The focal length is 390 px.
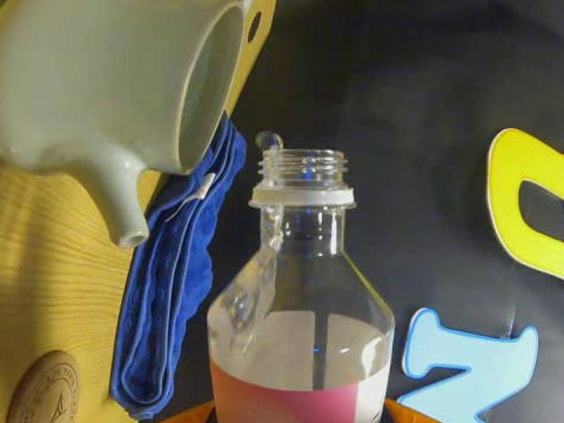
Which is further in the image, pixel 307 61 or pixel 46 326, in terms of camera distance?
pixel 307 61

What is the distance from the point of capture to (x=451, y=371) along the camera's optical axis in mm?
505

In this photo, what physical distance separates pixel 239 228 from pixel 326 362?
1.546 ft

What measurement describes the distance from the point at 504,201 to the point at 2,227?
72.2 centimetres

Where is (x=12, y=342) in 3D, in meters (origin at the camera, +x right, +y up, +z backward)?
(-0.118, -0.061, -0.125)

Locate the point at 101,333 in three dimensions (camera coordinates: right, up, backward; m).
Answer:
(-0.138, -0.101, -0.251)

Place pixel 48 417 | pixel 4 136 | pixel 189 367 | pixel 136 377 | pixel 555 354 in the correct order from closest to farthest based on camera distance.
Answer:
pixel 4 136, pixel 48 417, pixel 136 377, pixel 189 367, pixel 555 354

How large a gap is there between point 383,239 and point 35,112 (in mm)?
541

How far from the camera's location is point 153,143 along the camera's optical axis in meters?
0.077

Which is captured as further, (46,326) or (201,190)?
(201,190)

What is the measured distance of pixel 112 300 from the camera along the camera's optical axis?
0.871ft

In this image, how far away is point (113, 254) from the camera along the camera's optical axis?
24.8cm

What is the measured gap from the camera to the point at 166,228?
0.327m

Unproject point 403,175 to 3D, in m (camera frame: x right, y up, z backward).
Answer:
(0.198, 0.069, -0.599)

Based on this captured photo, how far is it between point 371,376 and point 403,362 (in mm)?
483

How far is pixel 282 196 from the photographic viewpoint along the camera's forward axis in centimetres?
9.4

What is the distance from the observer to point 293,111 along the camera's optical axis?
612mm

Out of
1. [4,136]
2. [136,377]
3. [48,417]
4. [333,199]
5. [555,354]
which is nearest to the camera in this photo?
[4,136]

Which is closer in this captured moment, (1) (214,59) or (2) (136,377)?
(1) (214,59)

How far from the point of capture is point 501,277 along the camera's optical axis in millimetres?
578

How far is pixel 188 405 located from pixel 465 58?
0.934 m

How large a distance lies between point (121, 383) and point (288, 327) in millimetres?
280

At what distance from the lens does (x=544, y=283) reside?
0.597 m
